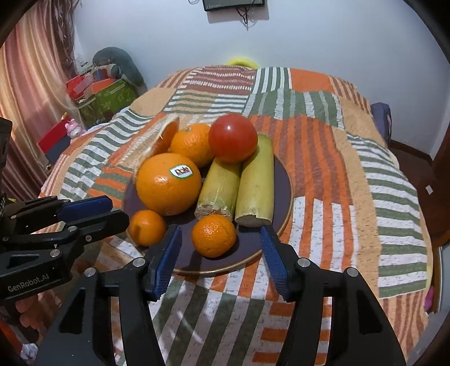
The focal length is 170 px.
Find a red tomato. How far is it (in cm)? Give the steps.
Position in the image: (233, 136)
Edges: (221, 116), (243, 160)
Span in the image = sqrt((243 - 221)^2 + (160 - 116)^2) = 49 px
Actual span: about 4.8 cm
Depth = focal length * actual span / span in the image = 170 * 4.8 / 49 = 16.7 cm
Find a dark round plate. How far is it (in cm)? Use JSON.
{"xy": [246, 249], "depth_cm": 14.3}
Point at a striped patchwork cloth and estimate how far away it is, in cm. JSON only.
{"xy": [357, 214], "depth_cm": 15.1}
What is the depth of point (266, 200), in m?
0.144
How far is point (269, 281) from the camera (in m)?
0.134
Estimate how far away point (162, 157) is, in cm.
16.6
